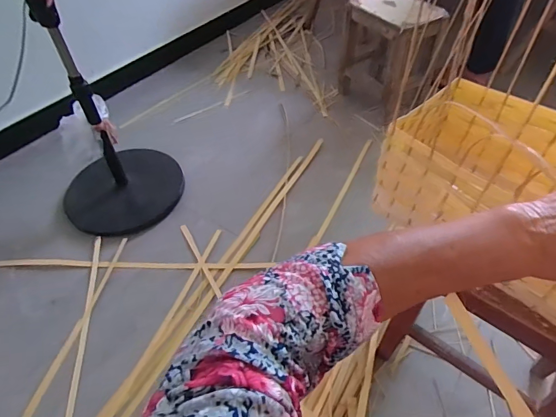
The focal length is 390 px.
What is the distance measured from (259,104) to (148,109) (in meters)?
0.470

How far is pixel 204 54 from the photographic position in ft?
6.492

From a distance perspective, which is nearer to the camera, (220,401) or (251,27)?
(220,401)

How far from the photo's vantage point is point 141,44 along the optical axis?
5.829ft

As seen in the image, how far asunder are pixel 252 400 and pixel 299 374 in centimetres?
4.5

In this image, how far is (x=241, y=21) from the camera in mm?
2215

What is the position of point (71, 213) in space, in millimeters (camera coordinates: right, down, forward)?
(-626, 16, 1188)

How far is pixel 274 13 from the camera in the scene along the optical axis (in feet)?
7.246

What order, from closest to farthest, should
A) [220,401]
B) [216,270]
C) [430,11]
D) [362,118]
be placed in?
[220,401], [216,270], [430,11], [362,118]

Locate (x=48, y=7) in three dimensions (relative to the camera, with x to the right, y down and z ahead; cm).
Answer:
(-47.6, -41.8, 81.1)

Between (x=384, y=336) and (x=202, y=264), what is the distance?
1.690 feet

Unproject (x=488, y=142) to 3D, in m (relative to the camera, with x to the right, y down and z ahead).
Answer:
(0.368, -0.116, 0.683)

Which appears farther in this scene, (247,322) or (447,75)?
(447,75)

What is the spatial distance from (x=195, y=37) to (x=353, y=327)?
81.43 inches

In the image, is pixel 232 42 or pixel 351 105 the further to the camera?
pixel 232 42

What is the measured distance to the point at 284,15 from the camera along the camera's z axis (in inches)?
84.42

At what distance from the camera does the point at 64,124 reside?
1057mm

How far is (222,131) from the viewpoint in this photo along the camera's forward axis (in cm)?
150.8

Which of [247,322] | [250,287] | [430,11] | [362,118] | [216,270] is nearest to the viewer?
[247,322]

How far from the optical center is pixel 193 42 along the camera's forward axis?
2.027 meters

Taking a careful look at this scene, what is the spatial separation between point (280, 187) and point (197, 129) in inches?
18.16

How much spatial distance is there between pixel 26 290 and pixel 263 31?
5.287ft

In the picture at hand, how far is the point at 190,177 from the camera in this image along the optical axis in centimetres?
129.9
